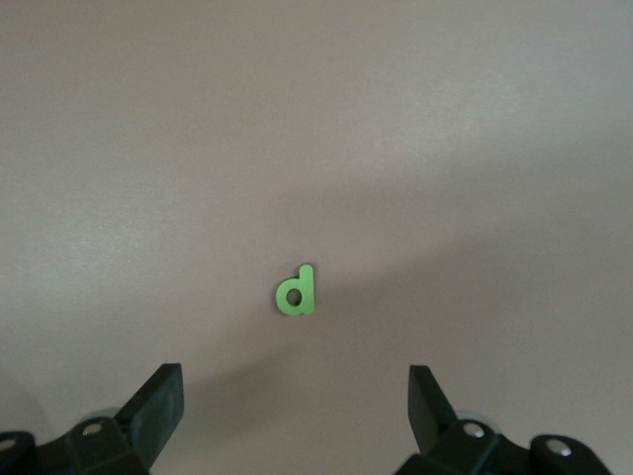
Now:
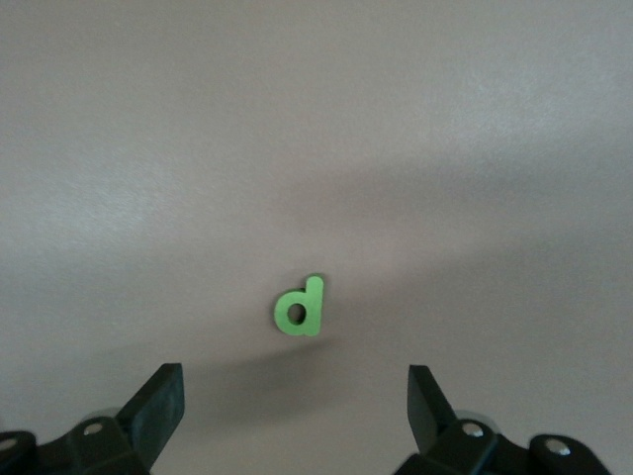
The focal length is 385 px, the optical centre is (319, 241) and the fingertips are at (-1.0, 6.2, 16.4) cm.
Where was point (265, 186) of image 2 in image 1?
[257, 197]
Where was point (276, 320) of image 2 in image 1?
[278, 304]
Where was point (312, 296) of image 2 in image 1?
[304, 281]
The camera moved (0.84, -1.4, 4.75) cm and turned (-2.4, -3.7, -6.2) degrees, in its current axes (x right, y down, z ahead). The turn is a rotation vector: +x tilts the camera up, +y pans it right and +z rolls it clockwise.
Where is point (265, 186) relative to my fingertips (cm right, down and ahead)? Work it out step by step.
Match in image 1: (257, 197)
Lens distortion: small
With the camera's turn undone = (257, 197) rotated by (2.4, 3.7, 6.2) degrees = (288, 176)
Shift in x = 288 - 265 = 23 px
Pixels from centre = 288 - 319 = -31 px
Depth = (focal length * move right - pixels from centre * move ahead) / shift = (385 * 0.84 - (-31) * 4.75) / 23 = (323.4 - (-147.25)) / 23 = 470.65 / 23 = 20.5 cm
Right of the camera = (x - centre x) * depth / focal length = (265 - 319) * 20.5 / 385 = -2.9 cm
Down from the camera = (y - centre y) * depth / focal length = (186 - 241) * 20.5 / 385 = -2.9 cm
From the fingertips = (right, down, depth) - fingertips = (-2.9, -2.9, 20.5) - (-1.0, 6.2, 16.4) = (-1.9, -9.1, 4.1) cm
Between the fingers? no
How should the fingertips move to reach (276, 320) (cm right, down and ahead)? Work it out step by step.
Match in image 1: (278, 304)
Lens distortion: small
With the camera's turn undone = (278, 304) rotated by (2.4, 3.7, 6.2) degrees = (298, 284)
Shift in y = 284 - 320 = -36 px
Pixels from centre = 284 - 241 = 43 px
Depth = (focal length * move down - pixels from centre * move ahead) / shift = (385 * (-1.4) - 43 * 4.75) / (-36) = (-539 - 204.25) / (-36) = -743.25 / (-36) = 20.6 cm
Right of the camera = (x - centre x) * depth / focal length = (276 - 319) * 20.6 / 385 = -2.3 cm
Down from the camera = (y - centre y) * depth / focal length = (320 - 241) * 20.6 / 385 = 4.2 cm
From the fingertips = (right, down, depth) - fingertips = (-2.3, 4.2, 20.6) - (-1.0, 6.2, 16.4) = (-1.3, -2.0, 4.2) cm
Between the fingers? no
